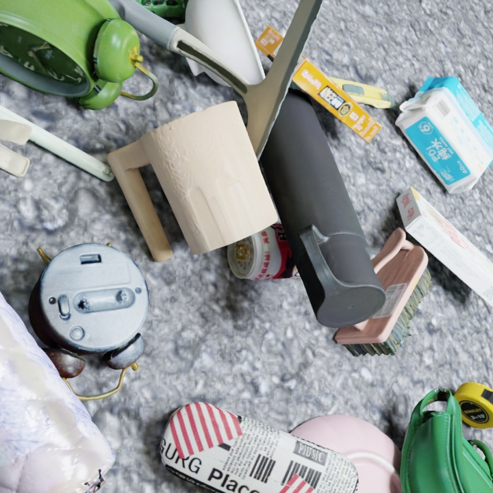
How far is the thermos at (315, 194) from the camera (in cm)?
56.1
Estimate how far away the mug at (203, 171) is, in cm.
52.3
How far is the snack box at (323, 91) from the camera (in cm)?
64.9
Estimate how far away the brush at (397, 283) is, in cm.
65.8
